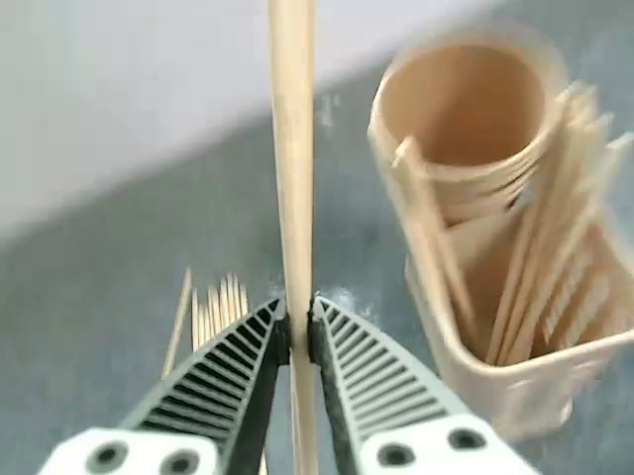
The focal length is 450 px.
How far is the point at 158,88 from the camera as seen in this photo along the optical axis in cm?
45.1

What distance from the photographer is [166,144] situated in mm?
505

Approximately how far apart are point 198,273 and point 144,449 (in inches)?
13.50

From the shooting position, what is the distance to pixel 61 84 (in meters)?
0.418

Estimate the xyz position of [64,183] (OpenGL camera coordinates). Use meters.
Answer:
(-0.282, 0.060, -0.503)

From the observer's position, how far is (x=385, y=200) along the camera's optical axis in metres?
0.391

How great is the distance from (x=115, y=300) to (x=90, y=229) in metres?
0.102

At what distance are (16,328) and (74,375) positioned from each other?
0.098 meters

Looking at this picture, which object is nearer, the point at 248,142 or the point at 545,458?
the point at 545,458

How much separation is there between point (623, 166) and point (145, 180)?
1.471 feet

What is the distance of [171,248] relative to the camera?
42.9cm

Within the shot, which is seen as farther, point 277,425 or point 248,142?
point 248,142

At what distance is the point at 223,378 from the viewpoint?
3.80 inches

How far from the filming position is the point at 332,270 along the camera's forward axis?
0.371 metres

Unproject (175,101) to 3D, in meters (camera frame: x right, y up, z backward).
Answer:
(-0.147, 0.142, -0.467)

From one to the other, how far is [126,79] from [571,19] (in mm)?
439

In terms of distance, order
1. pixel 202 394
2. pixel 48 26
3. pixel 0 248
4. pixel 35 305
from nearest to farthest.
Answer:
1. pixel 202 394
2. pixel 48 26
3. pixel 35 305
4. pixel 0 248

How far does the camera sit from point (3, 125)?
0.431 metres

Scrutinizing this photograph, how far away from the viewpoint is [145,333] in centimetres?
38.8

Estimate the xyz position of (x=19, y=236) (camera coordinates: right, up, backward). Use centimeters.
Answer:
(-33.1, 0.2, -49.9)

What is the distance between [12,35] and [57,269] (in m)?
0.219

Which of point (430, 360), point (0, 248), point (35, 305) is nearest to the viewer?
point (430, 360)

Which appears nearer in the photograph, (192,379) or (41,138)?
(192,379)
